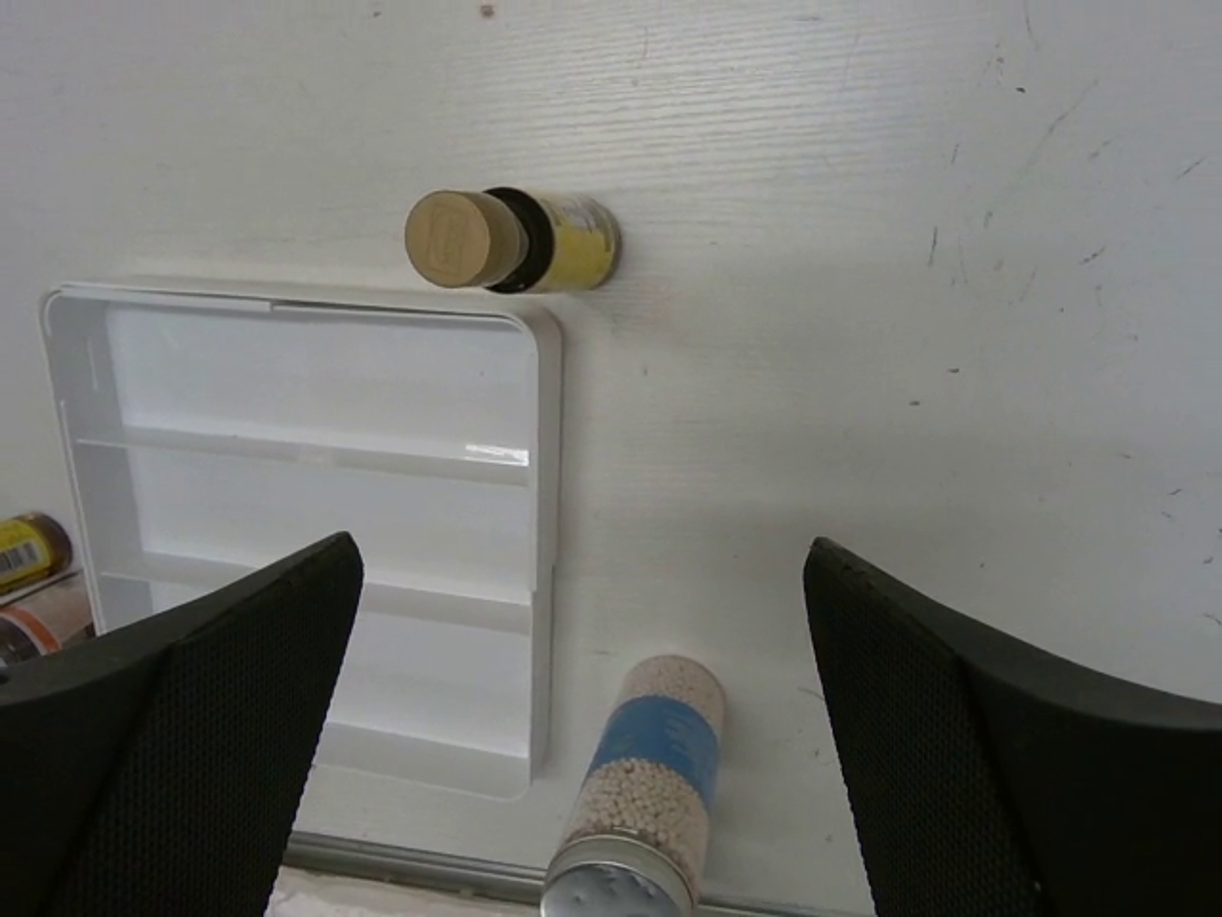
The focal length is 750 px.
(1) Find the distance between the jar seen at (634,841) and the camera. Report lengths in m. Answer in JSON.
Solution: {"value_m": 0.279}
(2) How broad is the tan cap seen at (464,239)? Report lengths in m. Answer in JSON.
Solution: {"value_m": 0.026}
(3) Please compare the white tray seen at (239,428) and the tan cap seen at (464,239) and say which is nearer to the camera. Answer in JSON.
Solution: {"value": "tan cap"}
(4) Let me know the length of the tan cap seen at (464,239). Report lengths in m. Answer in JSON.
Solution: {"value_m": 0.038}
